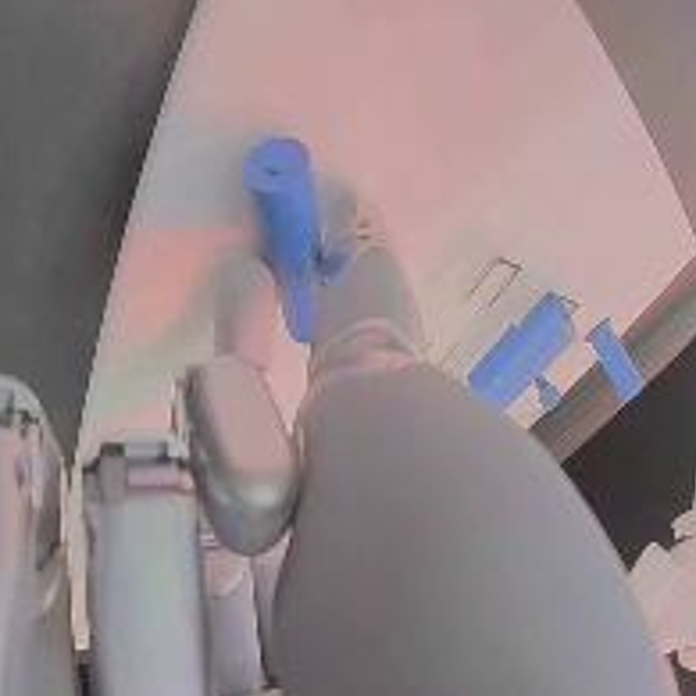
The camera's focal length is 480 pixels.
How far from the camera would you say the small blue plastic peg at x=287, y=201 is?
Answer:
10.3 centimetres
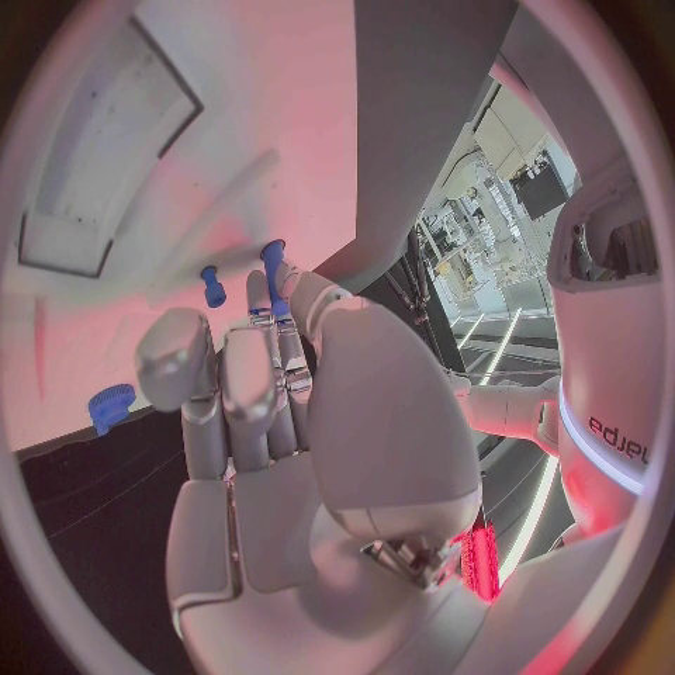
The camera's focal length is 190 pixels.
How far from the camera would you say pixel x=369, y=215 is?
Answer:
20.6 centimetres
